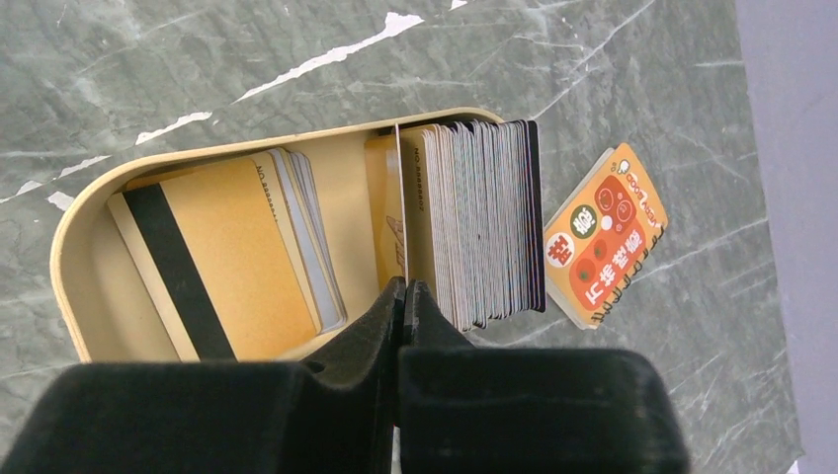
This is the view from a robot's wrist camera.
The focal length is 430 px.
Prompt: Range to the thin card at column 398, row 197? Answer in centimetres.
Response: The camera is 18.5 centimetres from the thin card at column 398, row 197.

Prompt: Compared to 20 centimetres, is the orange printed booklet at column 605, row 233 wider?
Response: no

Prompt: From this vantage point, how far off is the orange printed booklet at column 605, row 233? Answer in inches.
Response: About 11.3 inches from the camera.

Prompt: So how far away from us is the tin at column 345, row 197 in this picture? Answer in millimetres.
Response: The camera is 208 millimetres from the tin at column 345, row 197.

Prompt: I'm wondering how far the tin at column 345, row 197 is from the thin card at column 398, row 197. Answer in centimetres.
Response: Roughly 3.5 centimetres.

